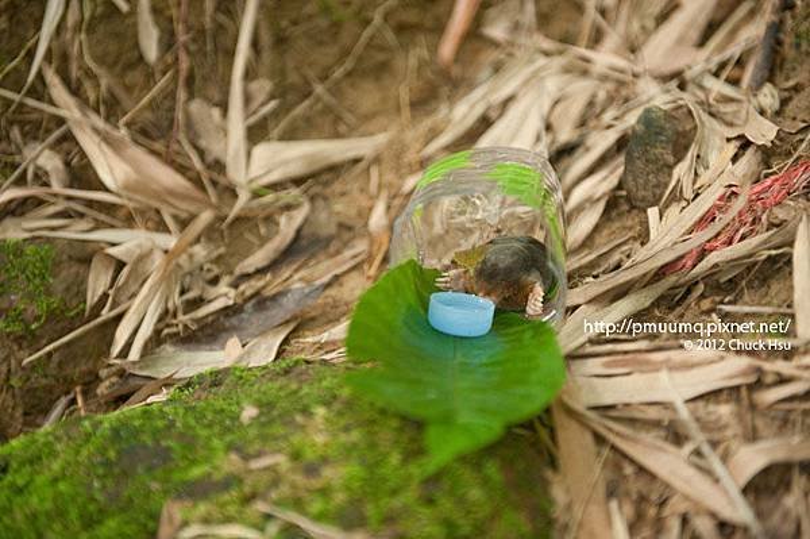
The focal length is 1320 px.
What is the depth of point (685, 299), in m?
0.62
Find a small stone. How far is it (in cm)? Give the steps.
Position in the image: (655, 154)
Edge pixels: (635, 206), (671, 112)
Size in pixels = sqrt((671 - 635)^2 + (206 - 112)^2) = 101 px
Physical size: about 5.5 cm
Depth = focal length * physical size / size in pixels = 1320 * 5.5 / 101 = 71.9 cm
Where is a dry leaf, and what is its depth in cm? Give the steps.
Position in the image: (660, 389)
Edge pixels: (582, 395), (756, 372)
Size in pixels = sqrt((756 - 582)^2 + (395 - 372)^2) = 176 px
Physical size: about 7.3 cm
Depth = focal length * physical size / size in pixels = 1320 * 7.3 / 176 = 54.8 cm
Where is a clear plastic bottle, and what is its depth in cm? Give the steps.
Position in the image: (486, 214)
Edge pixels: (409, 201), (564, 227)
Size in pixels = sqrt((564 - 409)^2 + (227 - 201)^2) = 157 px
Physical size: about 8.6 cm
Depth = focal length * physical size / size in pixels = 1320 * 8.6 / 157 = 72.3 cm
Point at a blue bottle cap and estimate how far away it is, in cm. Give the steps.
Position in the image: (461, 314)
Edge pixels: (428, 308), (492, 319)
Size in pixels = sqrt((492 - 428)^2 + (319 - 308)^2) = 65 px
Physical size: about 2.9 cm
Depth = focal length * physical size / size in pixels = 1320 * 2.9 / 65 = 58.9 cm
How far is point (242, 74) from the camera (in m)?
0.84
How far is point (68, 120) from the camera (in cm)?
77.3
